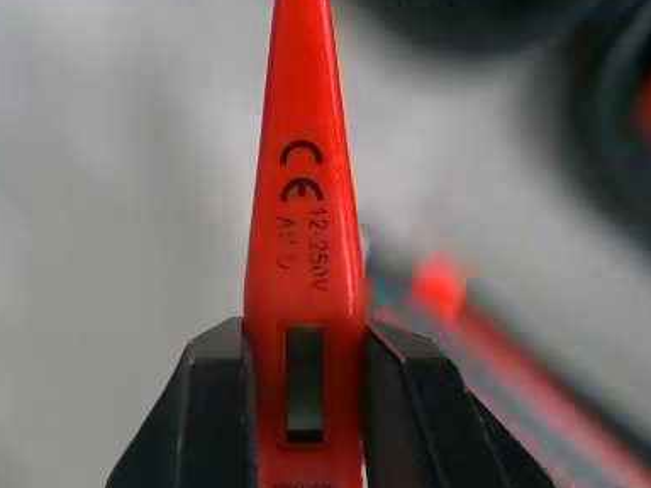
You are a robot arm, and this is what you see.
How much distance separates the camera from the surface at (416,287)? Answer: ~13.6 cm
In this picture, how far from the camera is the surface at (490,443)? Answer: ~7.1 cm
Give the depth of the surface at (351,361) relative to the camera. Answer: ~9.1 cm
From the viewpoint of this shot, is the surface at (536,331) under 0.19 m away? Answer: Yes
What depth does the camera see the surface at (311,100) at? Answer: ~9.1 cm
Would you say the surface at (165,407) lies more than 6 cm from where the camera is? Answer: Yes
